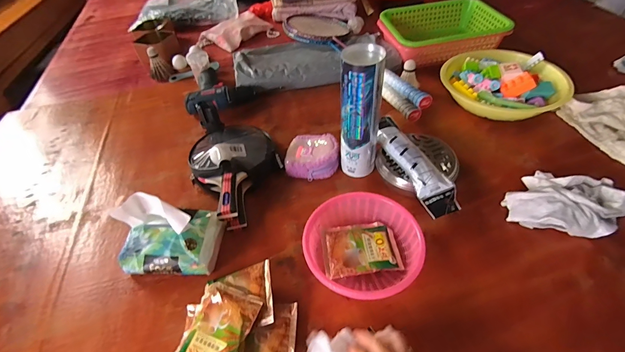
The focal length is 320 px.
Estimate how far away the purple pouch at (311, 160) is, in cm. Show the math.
Endpoints: (284, 158), (339, 158)
Real size ≈ 10.9 cm
Size in pixels = 339 - 284 = 55 px
Distance from the camera = focal length × real size / size in pixels = 320 × 10.9 / 55 = 63.4 cm
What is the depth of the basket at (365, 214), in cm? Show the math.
Endpoints: (301, 245), (425, 245)
Real size ≈ 18.6 cm
Size in pixels = 425 - 301 = 124 px
Distance from the camera = focal length × real size / size in pixels = 320 × 18.6 / 124 = 48.0 cm
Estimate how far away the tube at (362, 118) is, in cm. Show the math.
Endpoints: (362, 42), (362, 177)
Real size ≈ 23.1 cm
Size in pixels = 177 - 42 = 135 px
Distance from the camera = focal length × real size / size in pixels = 320 × 23.1 / 135 = 54.8 cm
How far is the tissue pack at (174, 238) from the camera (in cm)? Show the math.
Endpoints: (109, 214), (216, 214)
Real size ≈ 16.5 cm
Size in pixels = 216 - 109 = 107 px
Distance from the camera = focal length × real size / size in pixels = 320 × 16.5 / 107 = 49.3 cm
